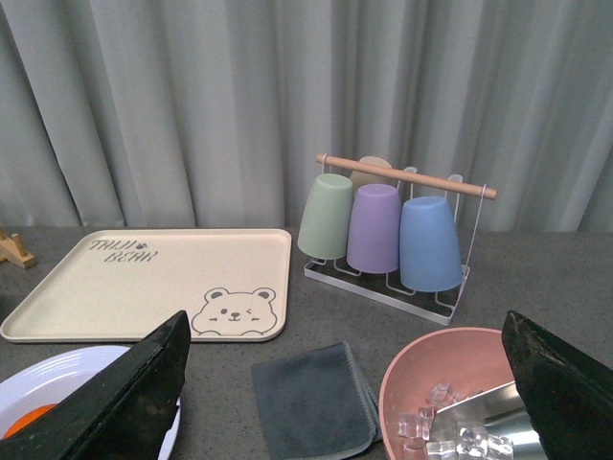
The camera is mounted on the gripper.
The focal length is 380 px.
Given the spot at pixel (313, 281) and the spot at pixel (371, 353), return the one farther from the camera.
A) the spot at pixel (313, 281)
B) the spot at pixel (371, 353)
Answer:
A
Depth ordering question: the spot at pixel (451, 446) in front of the spot at pixel (495, 128) relative to the camera?
A) Yes
B) No
Answer:
A
Give me the direct distance from the spot at pixel (371, 353) to the spot at pixel (495, 128).
A) 18.6 inches
B) 27.7 inches
C) 41.3 inches
D) 12.5 inches
Answer:
A
